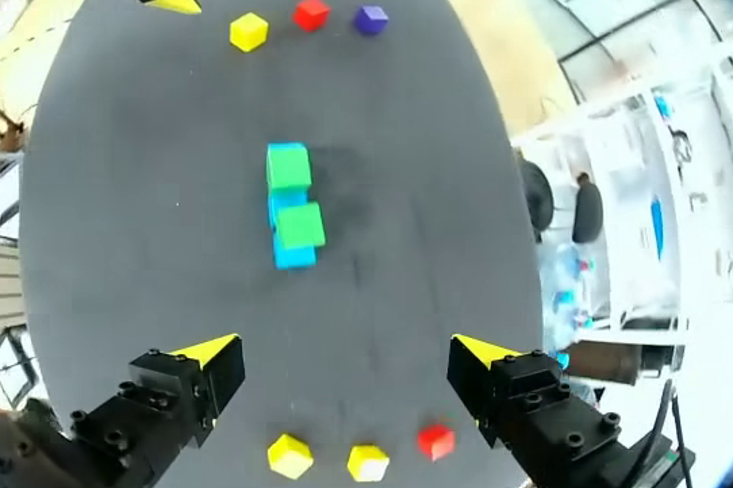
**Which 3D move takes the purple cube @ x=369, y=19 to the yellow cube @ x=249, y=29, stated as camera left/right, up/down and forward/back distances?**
Left by 13.1 cm, down by 5.9 cm and back by 6.0 cm

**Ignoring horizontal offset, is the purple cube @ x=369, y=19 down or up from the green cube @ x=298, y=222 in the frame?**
Up

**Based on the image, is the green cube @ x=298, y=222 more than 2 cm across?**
Yes

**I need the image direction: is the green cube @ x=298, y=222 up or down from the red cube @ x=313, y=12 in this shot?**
Down

